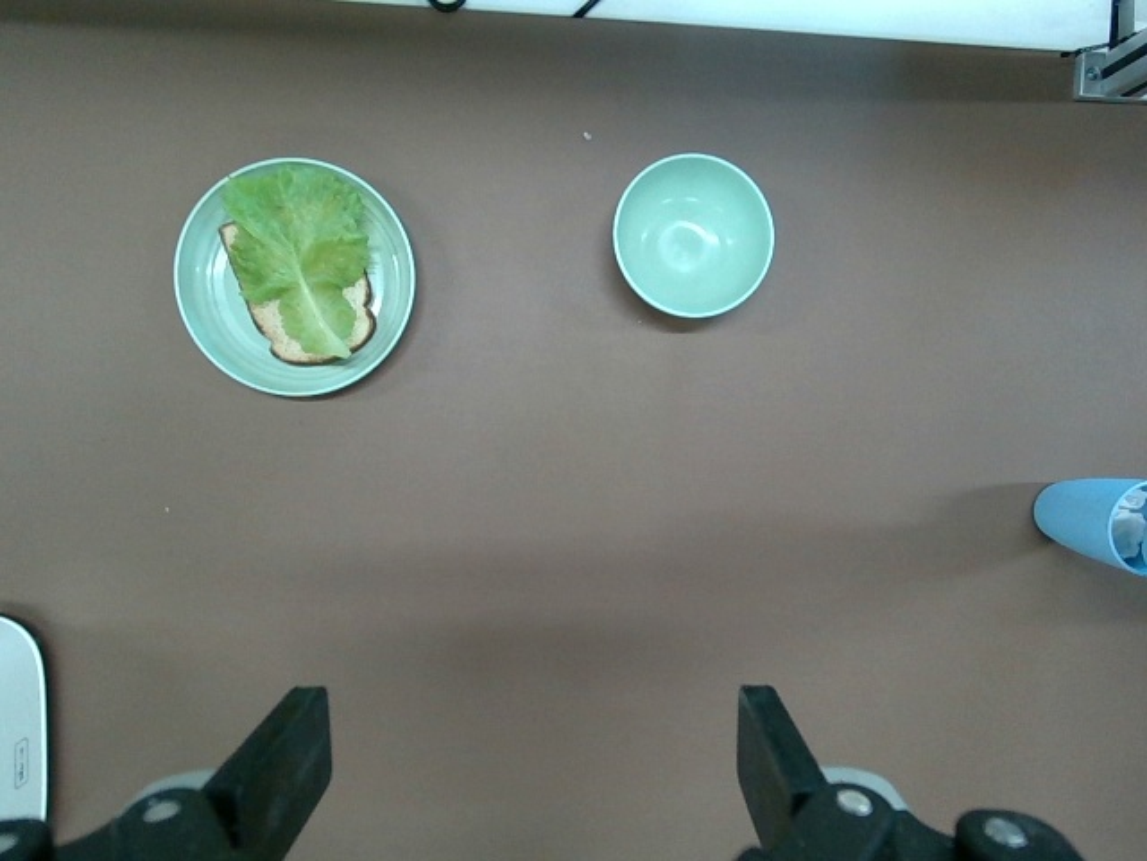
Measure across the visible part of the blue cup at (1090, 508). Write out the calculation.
Real size ≈ 6.8 cm
Edges: (1090, 479), (1090, 556)
Size in pixels = 556 − 479 = 77 px
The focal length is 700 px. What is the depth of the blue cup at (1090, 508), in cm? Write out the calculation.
Depth = focal length × real size / size in pixels = 700 × 6.8 / 77 = 61.8 cm
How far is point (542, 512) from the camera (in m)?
0.627
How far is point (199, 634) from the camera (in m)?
0.613
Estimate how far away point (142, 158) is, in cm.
59.4
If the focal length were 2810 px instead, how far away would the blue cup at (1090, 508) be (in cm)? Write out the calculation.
Depth = focal length × real size / size in pixels = 2810 × 6.8 / 77 = 248.2 cm
